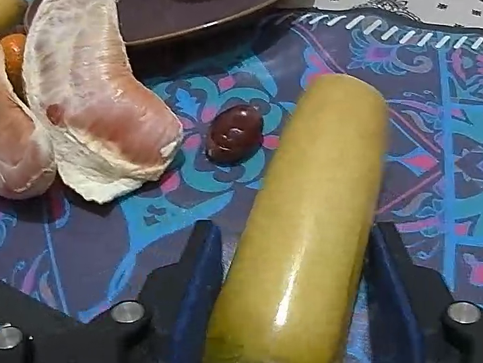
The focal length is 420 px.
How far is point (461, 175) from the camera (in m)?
0.149
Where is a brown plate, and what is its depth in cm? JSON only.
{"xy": [159, 7], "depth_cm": 24.4}
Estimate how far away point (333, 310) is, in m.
0.090
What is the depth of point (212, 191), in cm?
14.8
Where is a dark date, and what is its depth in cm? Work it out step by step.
Location: (234, 134)
Endpoints: (234, 106), (234, 162)
Span in the image = 162 − 106 = 56 px
Actual span ≈ 2.2 cm
Depth = focal length × actual span ÷ span in the image = 420 × 2.2 ÷ 56 = 16.5 cm
